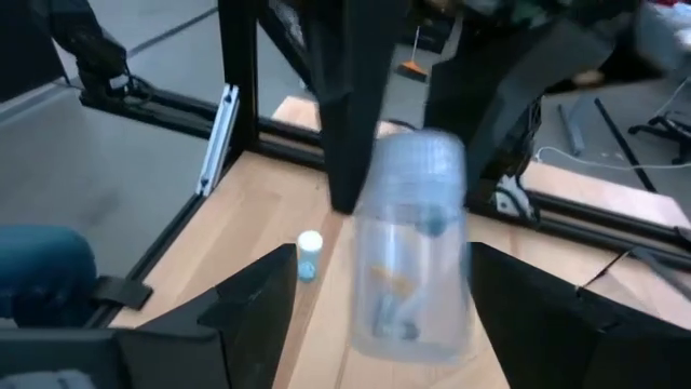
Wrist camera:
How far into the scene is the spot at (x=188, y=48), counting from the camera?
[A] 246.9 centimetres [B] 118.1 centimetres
[A] 246.9 centimetres
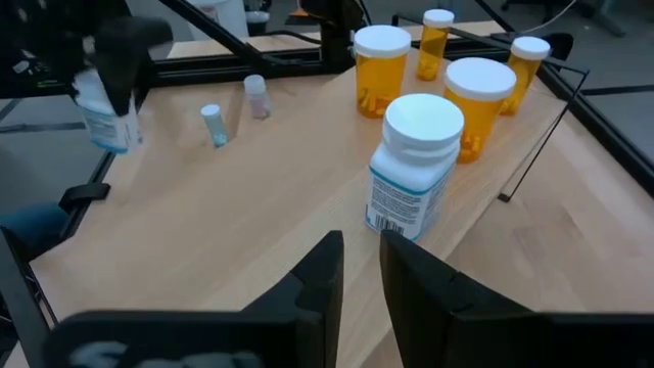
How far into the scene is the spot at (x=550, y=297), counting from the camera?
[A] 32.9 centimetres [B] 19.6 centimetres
[A] 32.9 centimetres
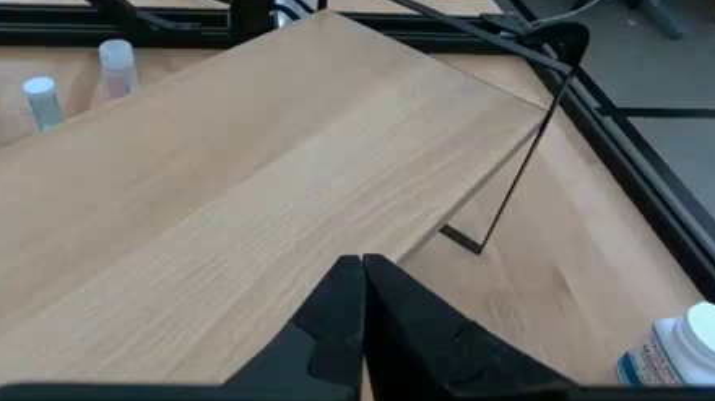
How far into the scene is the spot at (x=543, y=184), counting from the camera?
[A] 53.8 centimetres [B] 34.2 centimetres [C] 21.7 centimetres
[A] 53.8 centimetres
